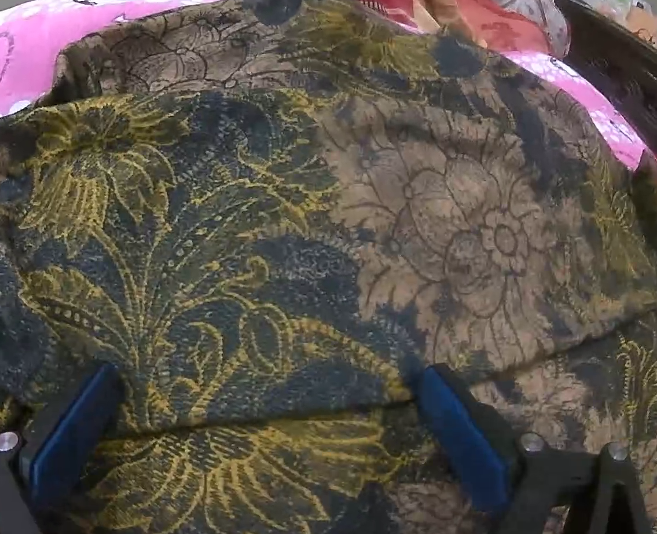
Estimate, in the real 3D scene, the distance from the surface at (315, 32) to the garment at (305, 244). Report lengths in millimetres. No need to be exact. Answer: 115 mm
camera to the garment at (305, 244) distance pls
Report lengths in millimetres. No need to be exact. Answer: 132 mm
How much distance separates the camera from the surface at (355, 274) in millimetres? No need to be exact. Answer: 129 mm
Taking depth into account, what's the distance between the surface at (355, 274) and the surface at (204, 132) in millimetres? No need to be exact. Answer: 87 mm
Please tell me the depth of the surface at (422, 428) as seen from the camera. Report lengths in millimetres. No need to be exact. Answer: 99 mm
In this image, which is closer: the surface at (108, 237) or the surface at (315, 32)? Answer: the surface at (108, 237)
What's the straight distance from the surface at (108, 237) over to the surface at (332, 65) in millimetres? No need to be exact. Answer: 134 mm
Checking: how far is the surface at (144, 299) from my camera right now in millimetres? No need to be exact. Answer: 107 mm
